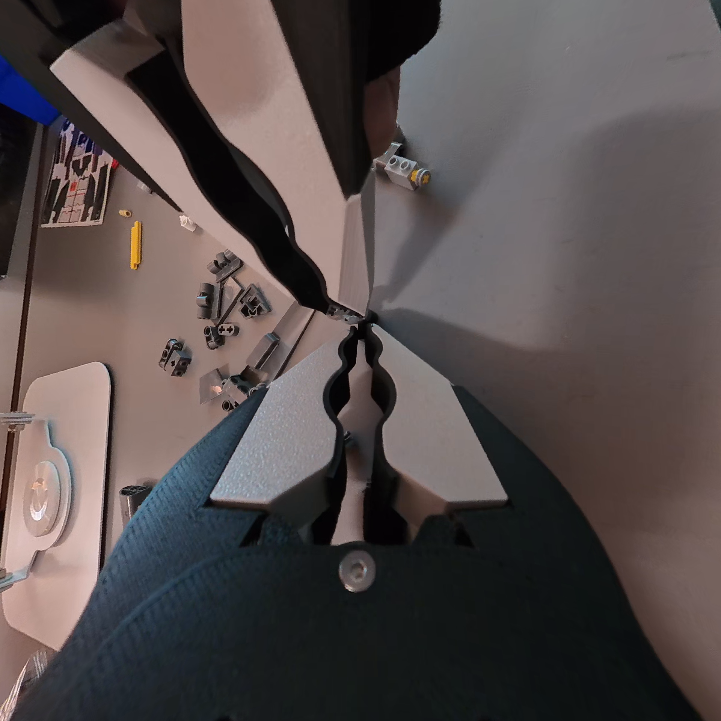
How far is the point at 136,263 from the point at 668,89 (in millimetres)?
340

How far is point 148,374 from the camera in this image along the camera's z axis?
23.6 centimetres

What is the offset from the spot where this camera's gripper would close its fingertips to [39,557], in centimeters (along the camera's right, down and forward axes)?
(-28.4, 19.0, 11.6)

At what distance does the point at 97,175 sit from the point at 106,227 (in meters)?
0.071

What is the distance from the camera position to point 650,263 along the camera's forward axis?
0.355 feet

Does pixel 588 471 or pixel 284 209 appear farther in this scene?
pixel 588 471

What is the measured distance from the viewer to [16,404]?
340 mm

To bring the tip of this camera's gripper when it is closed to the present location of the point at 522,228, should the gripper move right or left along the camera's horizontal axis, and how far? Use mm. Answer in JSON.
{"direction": "right", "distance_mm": 69}

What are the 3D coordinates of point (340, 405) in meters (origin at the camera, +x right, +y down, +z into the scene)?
(-0.007, 0.016, 0.107)

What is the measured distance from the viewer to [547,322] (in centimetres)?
12.0

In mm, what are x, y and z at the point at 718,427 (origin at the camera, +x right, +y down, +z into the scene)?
(113, 21, 96)

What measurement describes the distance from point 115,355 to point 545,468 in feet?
1.047

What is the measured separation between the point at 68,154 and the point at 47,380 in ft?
0.888

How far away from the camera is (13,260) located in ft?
1.320

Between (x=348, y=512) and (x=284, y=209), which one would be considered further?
(x=348, y=512)

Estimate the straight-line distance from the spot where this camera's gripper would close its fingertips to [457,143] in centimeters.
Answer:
10.1

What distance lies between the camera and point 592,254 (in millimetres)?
116

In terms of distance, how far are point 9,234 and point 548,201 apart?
630 mm

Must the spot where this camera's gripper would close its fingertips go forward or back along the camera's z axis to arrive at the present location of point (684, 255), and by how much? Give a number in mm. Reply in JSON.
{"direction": "back", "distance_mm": 47}

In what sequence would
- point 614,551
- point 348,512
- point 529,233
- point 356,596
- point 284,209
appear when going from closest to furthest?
point 356,596, point 284,209, point 614,551, point 529,233, point 348,512

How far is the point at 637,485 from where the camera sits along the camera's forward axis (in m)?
0.102

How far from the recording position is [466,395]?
0.301 feet

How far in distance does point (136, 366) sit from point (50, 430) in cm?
13.7

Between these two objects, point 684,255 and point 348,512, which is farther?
point 348,512

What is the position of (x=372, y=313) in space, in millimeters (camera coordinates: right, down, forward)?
(6, -23, 152)

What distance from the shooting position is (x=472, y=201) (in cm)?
14.0

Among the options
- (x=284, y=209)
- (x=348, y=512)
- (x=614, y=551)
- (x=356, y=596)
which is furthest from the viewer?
(x=348, y=512)
